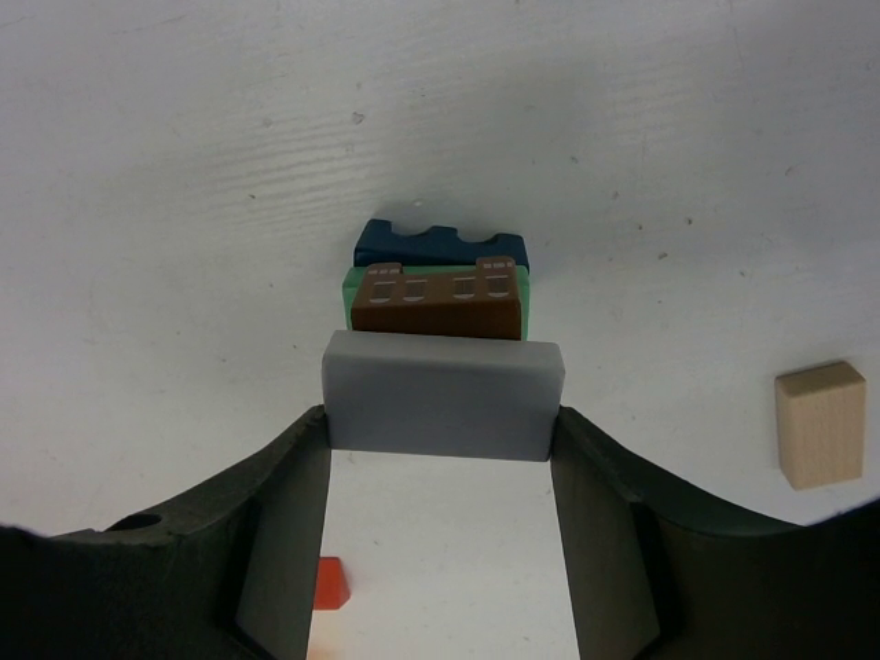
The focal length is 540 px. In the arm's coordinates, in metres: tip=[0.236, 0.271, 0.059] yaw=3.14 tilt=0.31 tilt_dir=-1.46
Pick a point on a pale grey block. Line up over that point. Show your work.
Pale grey block: at (402, 392)
Going straight down, the gripper lands at: (445, 403)
Gap right in the image ≈ -0.010 m
Gap up in the image ≈ 0.011 m
Image right, in the arm's axes = (cos(yaw), sin(yaw)) = (cos(3.14), sin(3.14)) = (-1.000, 0.002)
Image up, in the arm's axes = (-sin(yaw), cos(yaw)) = (-0.002, -1.000)
Move = gap right · image right + gap up · image up = -0.010 · (-1.000, 0.002) + 0.011 · (-0.002, -1.000) = (0.010, -0.011) m
Goal = tip + move = (0.236, 0.271) + (0.010, -0.011) = (0.246, 0.260) m
Length of the move = √(0.010² + (-0.011)²) = 0.015 m
Lined up before moving (within 0.02 m)? 0.015 < 0.02, so yes
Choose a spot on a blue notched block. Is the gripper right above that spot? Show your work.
Blue notched block: at (437, 246)
Going straight down, the gripper lands at: (445, 403)
Gap right in the image ≈ -0.005 m
Gap up in the image ≈ 0.021 m
Image right, in the arm's axes = (cos(yaw), sin(yaw)) = (cos(3.14), sin(3.14)) = (-1.000, 0.002)
Image up, in the arm's axes = (-sin(yaw), cos(yaw)) = (-0.002, -1.000)
Move = gap right · image right + gap up · image up = -0.005 · (-1.000, 0.002) + 0.021 · (-0.002, -1.000) = (0.005, -0.021) m
Goal = tip + move = (0.236, 0.271) + (0.005, -0.021) = (0.241, 0.250) m
Length of the move = √(0.005² + (-0.021)²) = 0.022 m
Lined up (within 0.02 m)? 0.022 ≥ 0.02, so no
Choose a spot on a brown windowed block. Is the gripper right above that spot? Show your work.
Brown windowed block: at (462, 303)
Going straight down, the gripper lands at: (445, 403)
Gap right in the image ≈ 0.004 m
Gap up in the image ≈ 0.025 m
Image right, in the arm's axes = (cos(yaw), sin(yaw)) = (cos(3.14), sin(3.14)) = (-1.000, 0.002)
Image up, in the arm's axes = (-sin(yaw), cos(yaw)) = (-0.002, -1.000)
Move = gap right · image right + gap up · image up = 0.004 · (-1.000, 0.002) + 0.025 · (-0.002, -1.000) = (-0.004, -0.025) m
Goal = tip + move = (0.236, 0.271) + (-0.004, -0.025) = (0.232, 0.246) m
Length of the move = √((-0.004)² + (-0.025)²) = 0.025 m
Lined up (within 0.02 m)? 0.025 ≥ 0.02, so no
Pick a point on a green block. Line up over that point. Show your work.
Green block: at (352, 281)
Going straight down, the gripper lands at: (445, 403)
Gap right in the image ≈ -0.031 m
Gap up in the image ≈ 0.019 m
Image right, in the arm's axes = (cos(yaw), sin(yaw)) = (cos(3.14), sin(3.14)) = (-1.000, 0.002)
Image up, in the arm's axes = (-sin(yaw), cos(yaw)) = (-0.002, -1.000)
Move = gap right · image right + gap up · image up = -0.031 · (-1.000, 0.002) + 0.019 · (-0.002, -1.000) = (0.031, -0.019) m
Goal = tip + move = (0.236, 0.271) + (0.031, -0.019) = (0.267, 0.252) m
Length of the move = √(0.031² + (-0.019)²) = 0.036 m
Lined up before moving (within 0.02 m)? 0.036 ≥ 0.02, so no
